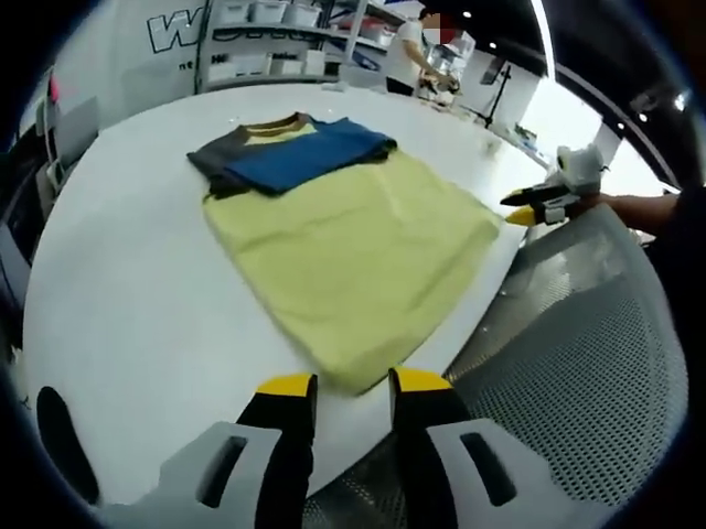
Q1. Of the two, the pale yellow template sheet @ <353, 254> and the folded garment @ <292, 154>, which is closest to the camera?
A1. That would be the pale yellow template sheet.

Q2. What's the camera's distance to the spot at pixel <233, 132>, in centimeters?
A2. It's roughly 32 centimeters from the lens.

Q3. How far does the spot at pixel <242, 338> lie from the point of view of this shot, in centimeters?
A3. 14 centimeters from the camera.

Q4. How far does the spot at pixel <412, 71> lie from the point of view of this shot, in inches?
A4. Roughly 52 inches.

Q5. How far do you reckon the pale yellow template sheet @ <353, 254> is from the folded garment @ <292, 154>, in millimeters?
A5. Approximately 189 millimeters.

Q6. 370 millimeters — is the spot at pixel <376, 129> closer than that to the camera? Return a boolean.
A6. false

